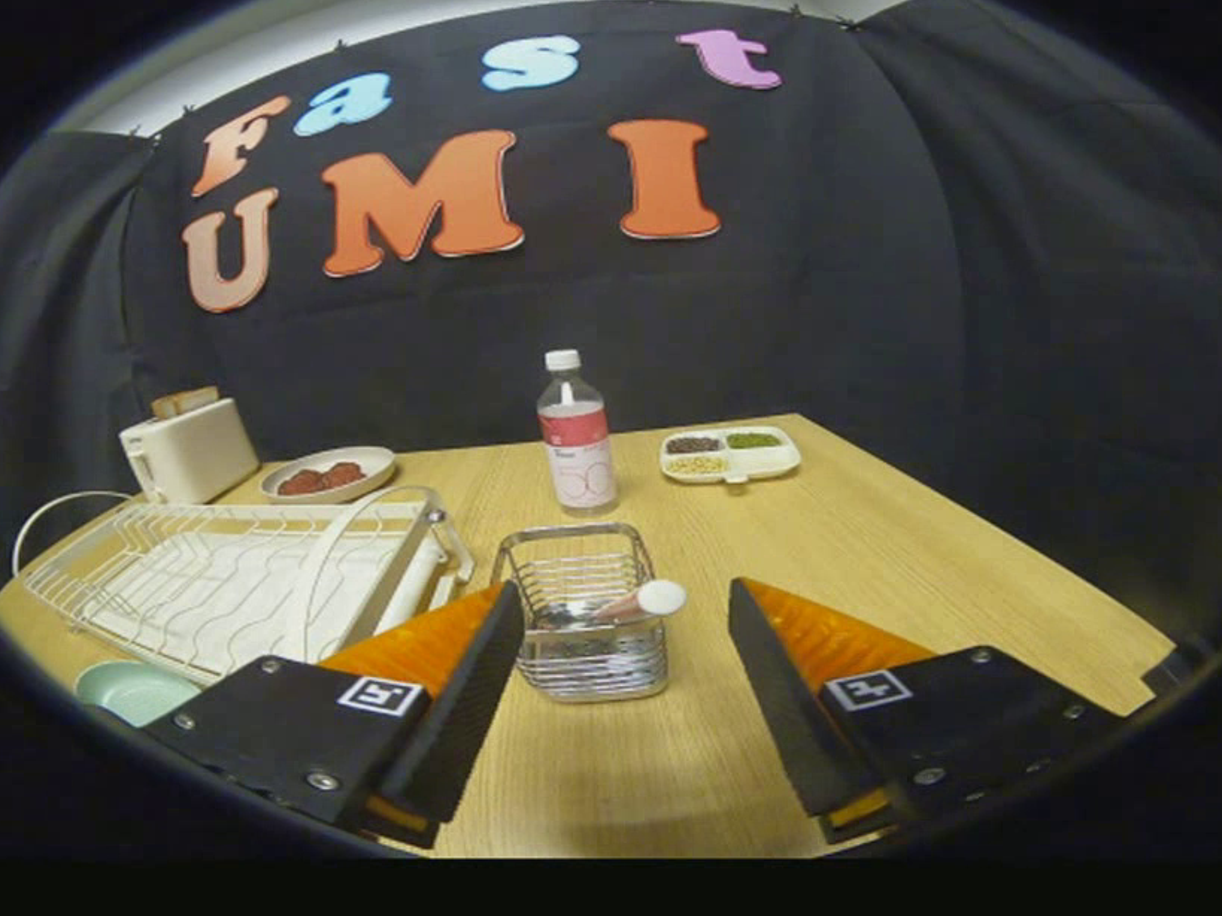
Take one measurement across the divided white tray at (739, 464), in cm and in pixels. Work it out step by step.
True size ~ 15.9 cm
Edges: (660, 454), (800, 454)
Size in pixels = 800 - 660 = 140 px
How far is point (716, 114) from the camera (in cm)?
62.8
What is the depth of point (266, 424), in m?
0.75
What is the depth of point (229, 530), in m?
0.43
